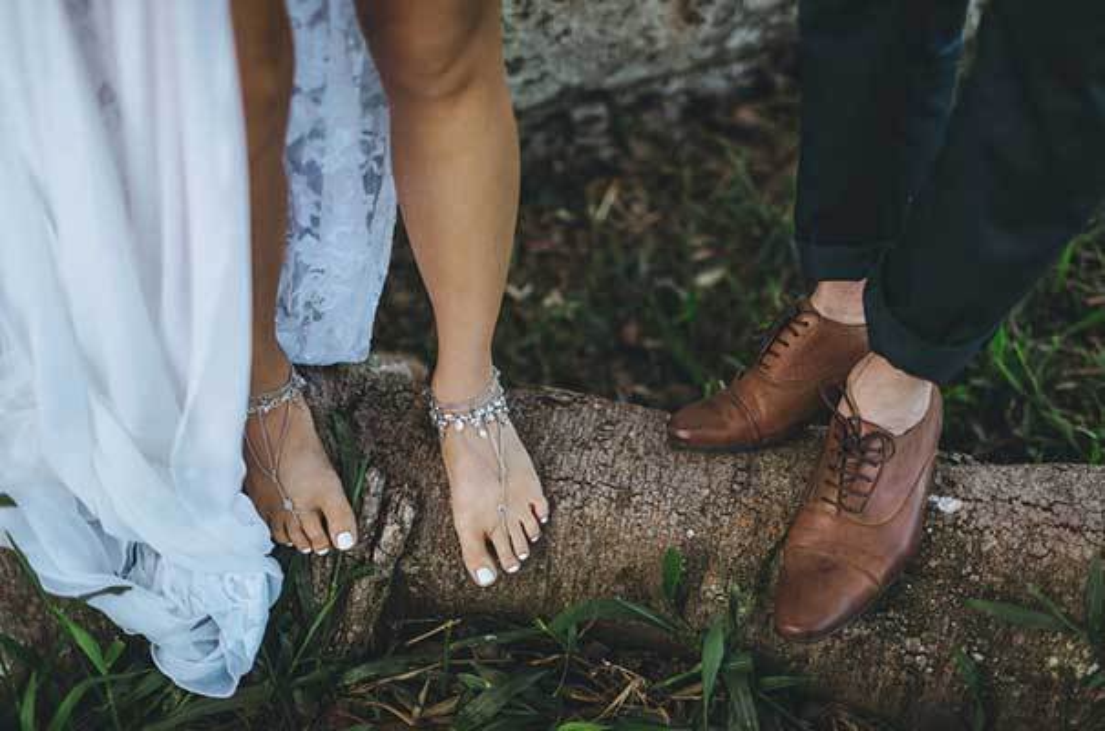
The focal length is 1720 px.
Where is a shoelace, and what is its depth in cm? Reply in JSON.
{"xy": [853, 459], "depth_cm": 156.0}
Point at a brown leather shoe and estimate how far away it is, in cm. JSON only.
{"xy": [855, 523], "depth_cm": 155.1}
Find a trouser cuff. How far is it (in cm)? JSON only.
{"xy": [914, 342], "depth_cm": 146.6}
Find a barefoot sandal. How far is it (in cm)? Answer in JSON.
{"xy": [483, 424], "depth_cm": 163.8}
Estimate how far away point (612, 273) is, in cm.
225.3
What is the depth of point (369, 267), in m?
1.631
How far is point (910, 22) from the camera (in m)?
1.451
